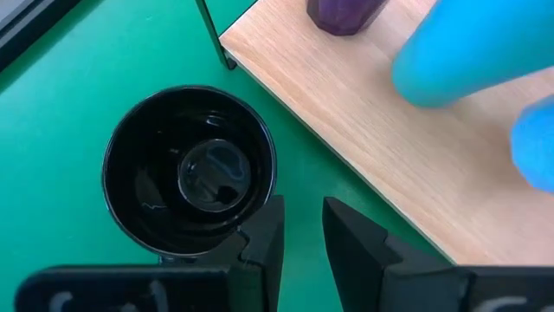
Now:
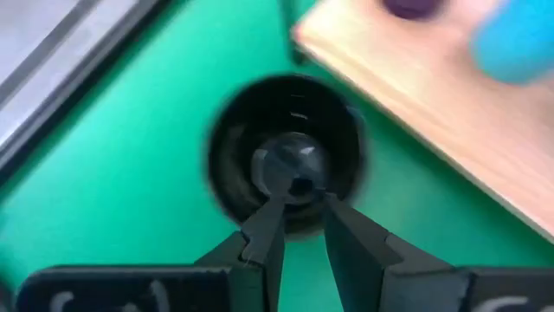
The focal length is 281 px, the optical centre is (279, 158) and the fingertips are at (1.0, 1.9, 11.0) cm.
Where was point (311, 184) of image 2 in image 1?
[235, 192]
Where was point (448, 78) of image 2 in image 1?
[369, 99]
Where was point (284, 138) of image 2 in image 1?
[209, 144]
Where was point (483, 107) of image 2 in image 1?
[398, 129]
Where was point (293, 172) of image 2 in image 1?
[219, 180]
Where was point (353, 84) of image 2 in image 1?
[279, 98]
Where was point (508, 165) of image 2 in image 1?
[414, 186]
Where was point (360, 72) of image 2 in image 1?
[288, 87]
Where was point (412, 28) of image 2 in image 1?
[338, 45]
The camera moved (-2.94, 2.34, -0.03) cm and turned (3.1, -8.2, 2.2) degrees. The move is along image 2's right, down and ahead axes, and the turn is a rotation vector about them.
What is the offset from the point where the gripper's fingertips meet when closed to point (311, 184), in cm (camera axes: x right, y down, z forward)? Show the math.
In image 1: (235, 192)
Lens distortion: small
With the camera's turn undone = (235, 192) rotated by (-3.1, 8.2, -2.2) degrees = (277, 208)
Parallax in x = 277 - 311 = -34 px
Pixels from centre = 277 - 279 = -2 px
Depth = (focal length * move right - pixels from centre * move ahead) / parallax = (281 * (-2.94) - (-2) * (-0.03)) / (-34) = (-826.14 - 0.06) / (-34) = -826.2 / (-34) = 24.3 cm
Right of the camera = (x - centre x) * depth / focal length = (311 - 279) * 24.3 / 281 = 2.8 cm
Down from the camera = (y - centre y) * depth / focal length = (184 - 158) * 24.3 / 281 = 2.2 cm
Offset = (right, down, depth) - fingertips = (2.8, 2.2, 24.3) - (1.0, 1.9, 11.0) = (1.8, 0.3, 13.3) cm
Is that point where the fingertips would close? no
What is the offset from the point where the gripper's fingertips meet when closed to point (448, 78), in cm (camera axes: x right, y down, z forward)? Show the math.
In image 1: (369, 99)
Lens distortion: small
With the camera's turn undone = (369, 99) rotated by (-3.1, 8.2, -2.2) degrees = (412, 107)
Parallax in x = 412 - 448 = -36 px
Pixels from centre = 412 - 279 = 133 px
Depth = (focal length * move right - pixels from centre * move ahead) / parallax = (281 * (-2.94) - 133 * (-0.03)) / (-36) = (-826.14 - (-3.99)) / (-36) = -822.15 / (-36) = 22.8 cm
Right of the camera ~ 13.9 cm
Down from the camera ~ -6.6 cm
Offset = (right, down, depth) - fingertips = (13.9, -6.6, 22.8) - (1.0, 1.9, 11.0) = (12.9, -8.5, 11.8) cm
Is that point where the fingertips would close? no
